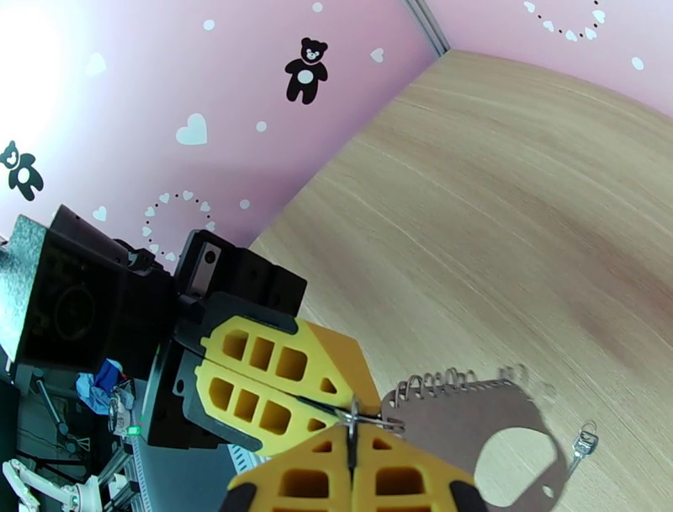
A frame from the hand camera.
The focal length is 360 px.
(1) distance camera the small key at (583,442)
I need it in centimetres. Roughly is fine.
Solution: That's 25 centimetres.
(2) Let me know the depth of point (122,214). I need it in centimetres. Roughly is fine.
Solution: 63 centimetres, roughly.
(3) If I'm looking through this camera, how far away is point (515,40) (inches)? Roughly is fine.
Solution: It's 20 inches away.
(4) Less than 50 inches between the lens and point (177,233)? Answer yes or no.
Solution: yes
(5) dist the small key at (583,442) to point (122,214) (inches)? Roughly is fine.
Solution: Somewhere around 34 inches.
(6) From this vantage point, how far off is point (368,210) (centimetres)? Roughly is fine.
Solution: 57 centimetres from the camera.
